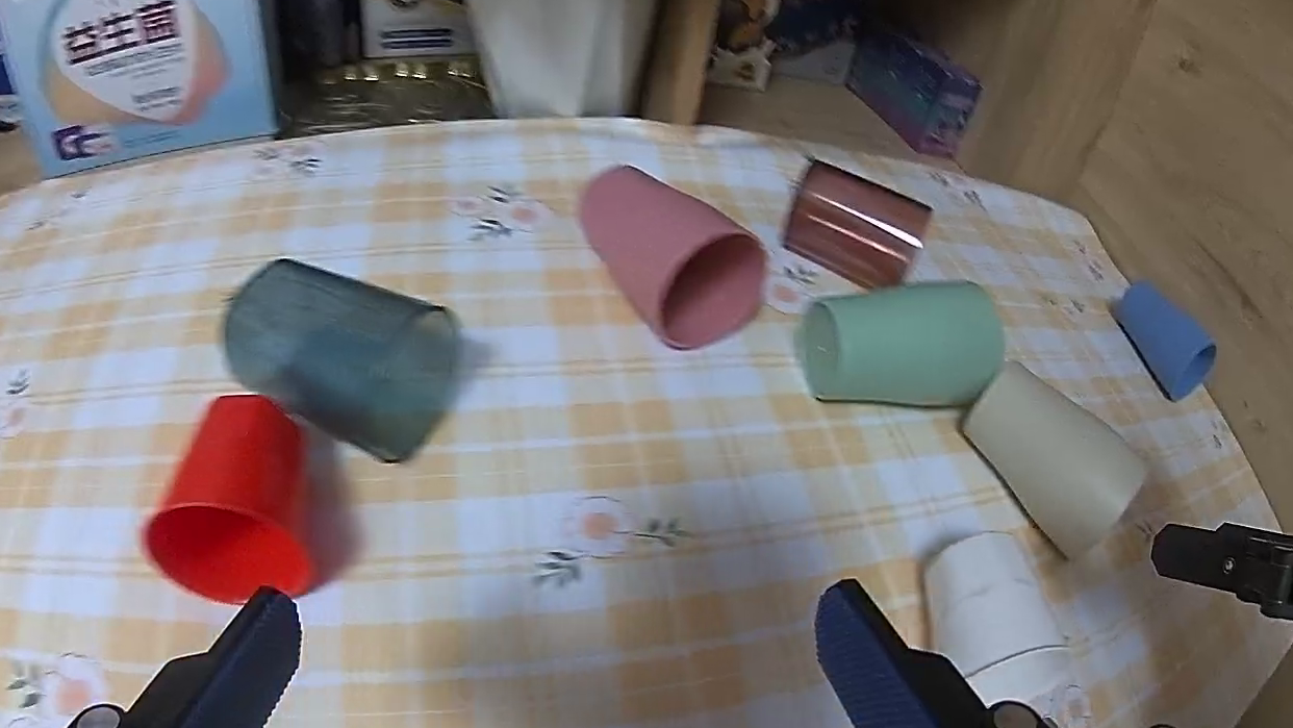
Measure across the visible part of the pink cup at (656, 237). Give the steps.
Actual span ~ 12.1 cm
Edge pixels: (597, 177), (744, 325)
Apparent span = sqrt((744 - 597)**2 + (325 - 177)**2) = 209 px
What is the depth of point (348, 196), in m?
0.415
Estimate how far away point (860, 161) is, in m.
0.534
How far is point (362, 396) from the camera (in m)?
0.238
